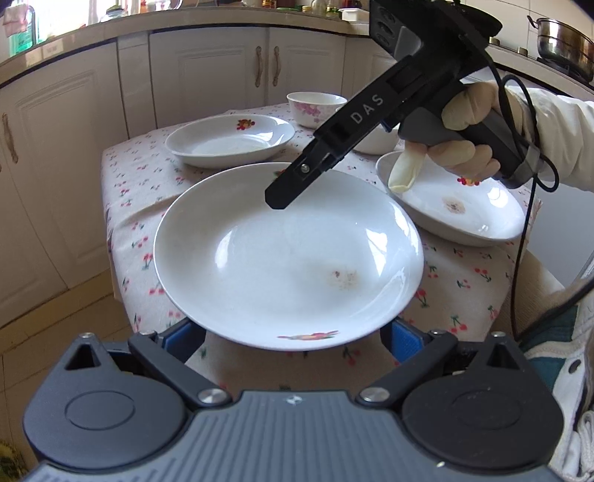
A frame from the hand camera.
which one closer to camera, point (508, 269) or the flowered bowl at pixel (315, 107)?
a) the flowered bowl at pixel (315, 107) b) point (508, 269)
=> b)
which one closer to camera, point (59, 195) or point (336, 93)?
a) point (59, 195) b) point (336, 93)
=> a)
which one closer to camera, point (68, 185) or point (67, 281)?
a) point (68, 185) b) point (67, 281)
=> a)
which one closer to camera, point (79, 127) or point (418, 189)?
a) point (418, 189) b) point (79, 127)
=> a)
What's the straight distance from point (79, 127) over to the flowered bowl at pixel (315, 107)?
a) 115 centimetres b) 59 centimetres c) 224 centimetres d) 30 centimetres
=> b)
